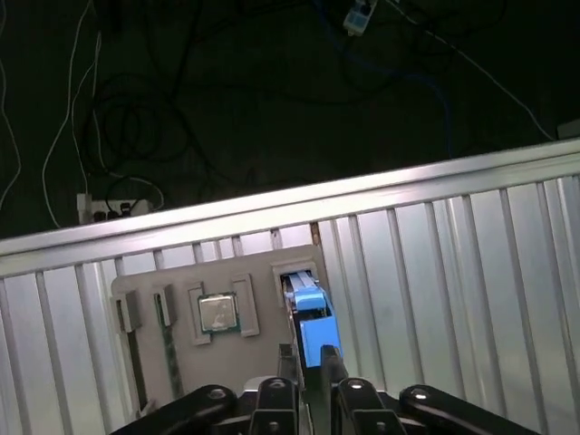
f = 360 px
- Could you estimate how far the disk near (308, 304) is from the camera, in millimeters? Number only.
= 203
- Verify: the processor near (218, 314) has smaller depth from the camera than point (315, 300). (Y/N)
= N
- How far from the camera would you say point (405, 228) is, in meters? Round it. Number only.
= 0.36
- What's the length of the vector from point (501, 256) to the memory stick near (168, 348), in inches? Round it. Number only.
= 14
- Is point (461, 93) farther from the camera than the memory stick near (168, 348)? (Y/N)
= Y
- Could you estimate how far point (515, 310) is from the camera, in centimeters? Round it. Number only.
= 37
